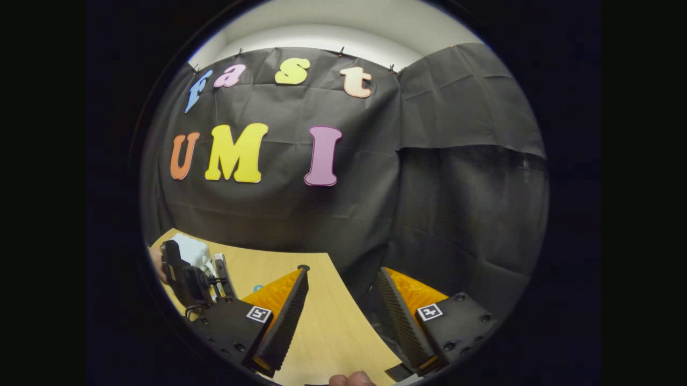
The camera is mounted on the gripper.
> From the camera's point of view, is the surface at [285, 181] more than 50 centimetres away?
Yes
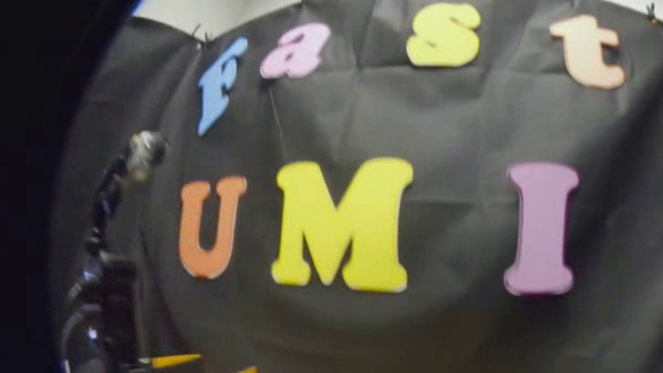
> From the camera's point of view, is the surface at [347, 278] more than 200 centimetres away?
No
